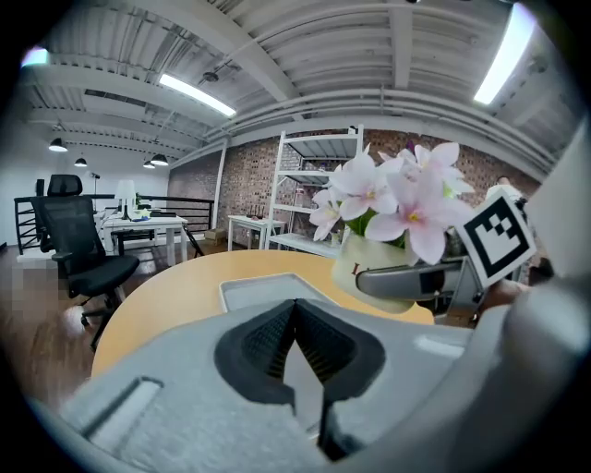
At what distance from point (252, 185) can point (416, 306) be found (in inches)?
114.95

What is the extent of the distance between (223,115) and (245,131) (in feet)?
1.981

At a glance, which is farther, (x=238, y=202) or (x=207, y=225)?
(x=207, y=225)

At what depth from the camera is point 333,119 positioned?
1801 mm

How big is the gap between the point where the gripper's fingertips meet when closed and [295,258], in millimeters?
639

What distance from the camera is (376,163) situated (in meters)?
1.618

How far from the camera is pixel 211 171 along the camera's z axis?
3259 millimetres

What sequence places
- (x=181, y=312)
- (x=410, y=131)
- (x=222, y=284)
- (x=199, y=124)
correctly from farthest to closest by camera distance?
(x=199, y=124), (x=410, y=131), (x=222, y=284), (x=181, y=312)

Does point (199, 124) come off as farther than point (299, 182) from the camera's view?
Yes

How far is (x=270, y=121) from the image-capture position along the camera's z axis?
7.307ft

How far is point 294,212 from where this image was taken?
7.380 ft

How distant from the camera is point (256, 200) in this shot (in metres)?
2.639

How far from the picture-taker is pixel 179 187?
4.234 meters

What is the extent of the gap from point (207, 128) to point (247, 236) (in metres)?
2.924

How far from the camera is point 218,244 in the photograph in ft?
9.141

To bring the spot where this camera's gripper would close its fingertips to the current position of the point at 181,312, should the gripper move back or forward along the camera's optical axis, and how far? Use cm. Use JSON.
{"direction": "forward", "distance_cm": 12.6}

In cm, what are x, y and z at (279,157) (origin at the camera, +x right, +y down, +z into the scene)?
(-20.7, -96.6, 159.3)

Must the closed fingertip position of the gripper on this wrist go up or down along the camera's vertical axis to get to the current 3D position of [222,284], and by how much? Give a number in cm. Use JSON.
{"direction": "down", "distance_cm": 7.7}

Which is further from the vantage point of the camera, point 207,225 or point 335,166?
point 207,225

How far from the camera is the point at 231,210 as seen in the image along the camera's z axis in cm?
299.5

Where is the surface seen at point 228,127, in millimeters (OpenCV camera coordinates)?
(-1464, -2351, 2402)

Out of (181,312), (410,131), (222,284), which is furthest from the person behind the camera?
(410,131)

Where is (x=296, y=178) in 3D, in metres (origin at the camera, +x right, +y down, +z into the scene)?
(0.012, -0.805, 1.904)

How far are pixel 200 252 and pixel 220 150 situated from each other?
11.153ft

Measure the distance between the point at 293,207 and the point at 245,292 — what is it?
4.405 feet

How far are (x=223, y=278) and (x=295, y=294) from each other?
0.241m

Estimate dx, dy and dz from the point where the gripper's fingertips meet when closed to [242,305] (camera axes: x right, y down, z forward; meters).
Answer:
(-0.135, 0.113, 0.188)
